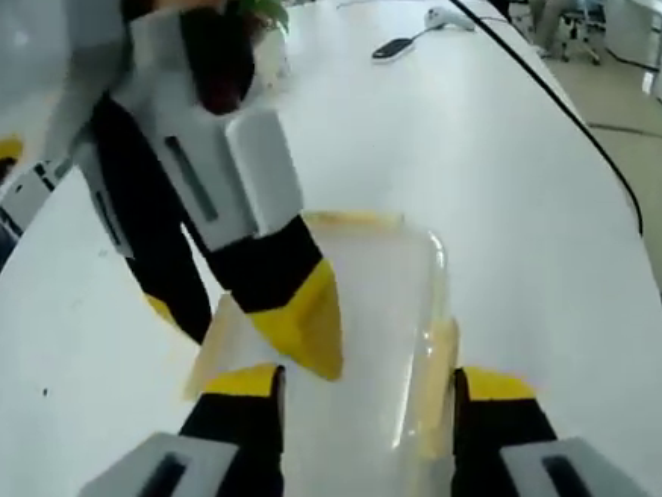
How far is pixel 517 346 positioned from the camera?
0.571 feet

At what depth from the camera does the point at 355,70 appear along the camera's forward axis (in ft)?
1.648

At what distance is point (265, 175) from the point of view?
75 mm

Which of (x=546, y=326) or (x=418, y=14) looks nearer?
(x=546, y=326)

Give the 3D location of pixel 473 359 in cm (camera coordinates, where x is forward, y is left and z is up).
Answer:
(17.9, -8.7, -7.2)

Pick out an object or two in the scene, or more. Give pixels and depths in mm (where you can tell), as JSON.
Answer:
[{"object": "dark cable", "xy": [509, 49]}, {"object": "clear plastic food container", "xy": [377, 315]}, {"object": "white table", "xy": [497, 194], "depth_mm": 253}]

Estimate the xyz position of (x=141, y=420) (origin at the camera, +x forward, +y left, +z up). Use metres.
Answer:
(0.206, 0.163, -0.146)

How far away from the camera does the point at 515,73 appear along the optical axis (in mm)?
388

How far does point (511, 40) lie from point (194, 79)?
702mm

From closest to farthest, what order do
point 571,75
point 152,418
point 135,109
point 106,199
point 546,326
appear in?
point 135,109, point 106,199, point 546,326, point 152,418, point 571,75

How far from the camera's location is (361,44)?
0.603 meters

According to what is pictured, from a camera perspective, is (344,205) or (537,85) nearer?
(344,205)

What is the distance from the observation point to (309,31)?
81.2cm

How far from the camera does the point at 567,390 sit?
0.144m

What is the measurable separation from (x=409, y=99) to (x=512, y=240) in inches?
10.31

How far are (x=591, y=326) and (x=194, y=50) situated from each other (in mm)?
254

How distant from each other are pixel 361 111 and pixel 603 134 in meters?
1.980

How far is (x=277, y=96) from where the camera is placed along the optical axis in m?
0.506
